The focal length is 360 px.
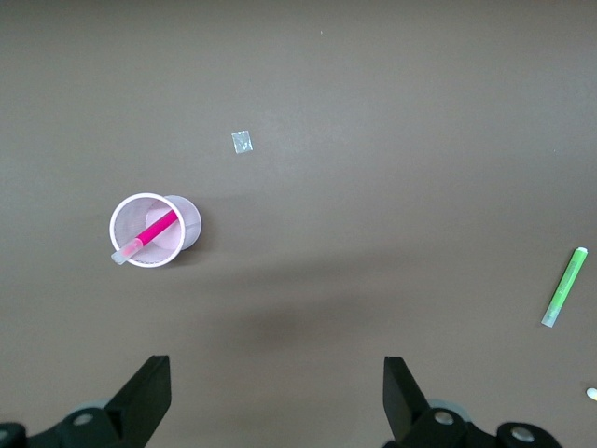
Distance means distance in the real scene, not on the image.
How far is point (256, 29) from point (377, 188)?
28.2cm

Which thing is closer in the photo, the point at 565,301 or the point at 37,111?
the point at 37,111

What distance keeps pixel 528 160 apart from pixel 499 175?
50mm

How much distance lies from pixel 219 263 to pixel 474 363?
0.43 meters

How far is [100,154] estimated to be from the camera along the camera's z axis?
1.684 feet

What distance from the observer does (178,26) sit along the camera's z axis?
19.66 inches

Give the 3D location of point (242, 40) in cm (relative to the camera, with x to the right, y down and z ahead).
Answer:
(-8.3, -26.3, 50.5)

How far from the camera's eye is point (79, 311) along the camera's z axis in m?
0.54

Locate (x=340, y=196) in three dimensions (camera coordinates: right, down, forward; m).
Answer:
(0.057, -0.047, 0.534)

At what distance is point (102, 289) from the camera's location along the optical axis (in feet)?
1.75

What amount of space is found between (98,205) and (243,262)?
22.6 centimetres

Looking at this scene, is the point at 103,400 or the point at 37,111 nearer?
the point at 37,111

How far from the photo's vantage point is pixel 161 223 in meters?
0.47

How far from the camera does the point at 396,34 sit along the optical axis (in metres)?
0.51

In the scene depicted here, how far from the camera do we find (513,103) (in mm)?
529

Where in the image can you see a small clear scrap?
(242, 143)

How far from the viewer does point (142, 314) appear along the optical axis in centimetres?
54.0
